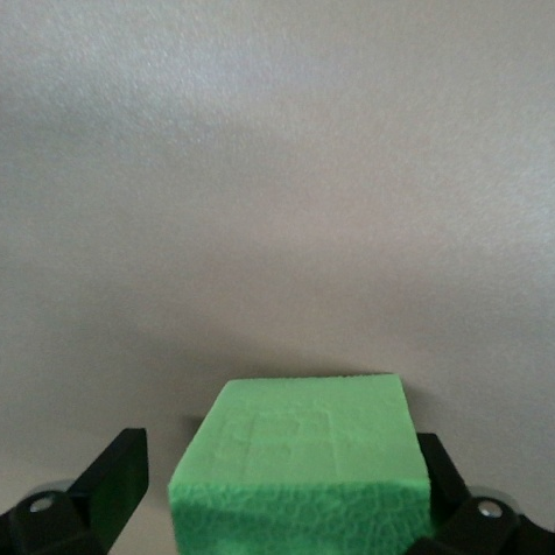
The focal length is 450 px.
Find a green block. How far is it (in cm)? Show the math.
Position in the image: (299, 469)
Opposite edges: (177, 466), (424, 466)
Span in pixels = 424 - 177 = 247 px
Physical span ≈ 5.9 cm
Depth = focal length * physical span / span in pixels = 450 * 5.9 / 247 = 10.7 cm
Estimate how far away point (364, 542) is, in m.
0.103
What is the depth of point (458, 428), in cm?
16.0
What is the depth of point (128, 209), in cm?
15.1
